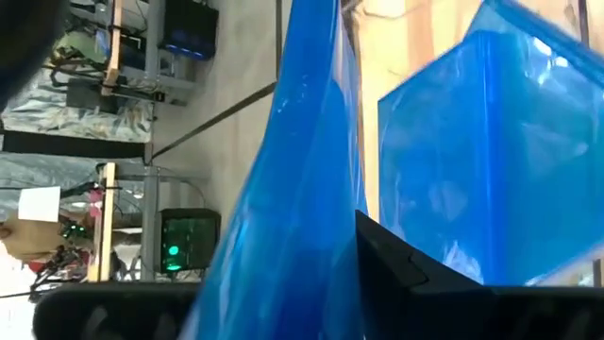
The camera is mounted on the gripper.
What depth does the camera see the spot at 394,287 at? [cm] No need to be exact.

Depth: 6 cm.

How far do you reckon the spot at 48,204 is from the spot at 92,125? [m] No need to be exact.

1.36 m

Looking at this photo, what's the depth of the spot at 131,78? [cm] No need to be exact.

Roughly 301 cm from the viewpoint.

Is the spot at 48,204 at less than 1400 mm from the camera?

no

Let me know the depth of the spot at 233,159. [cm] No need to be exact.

It's roughly 249 cm from the lens.

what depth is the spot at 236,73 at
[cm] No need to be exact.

It's roughly 253 cm from the lens.

